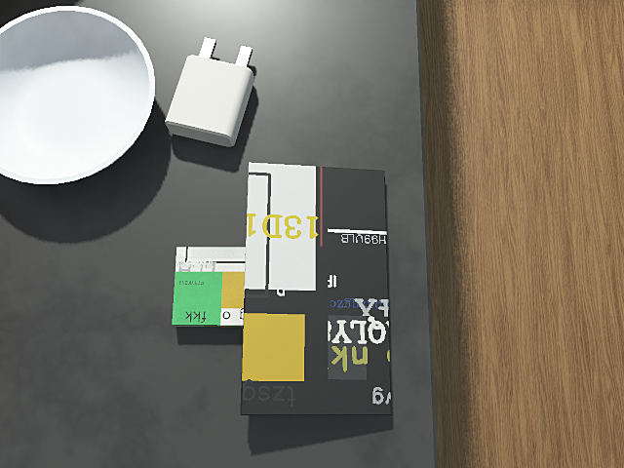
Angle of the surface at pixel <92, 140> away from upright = 90°
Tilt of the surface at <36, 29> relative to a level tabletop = 56°
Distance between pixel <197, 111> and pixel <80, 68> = 81 millimeters
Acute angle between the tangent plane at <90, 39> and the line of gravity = 46°
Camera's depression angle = 75°
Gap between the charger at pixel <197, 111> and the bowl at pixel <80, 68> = 9 millimeters
